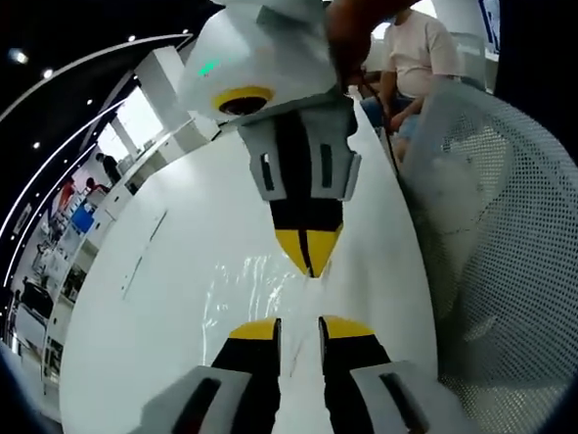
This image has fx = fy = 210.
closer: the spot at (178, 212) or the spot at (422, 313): the spot at (422, 313)
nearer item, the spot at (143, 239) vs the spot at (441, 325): the spot at (441, 325)
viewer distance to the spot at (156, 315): 286 millimeters
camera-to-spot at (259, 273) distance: 272 millimeters
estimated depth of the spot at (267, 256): 289 millimeters
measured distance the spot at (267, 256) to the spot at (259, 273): 29 millimeters
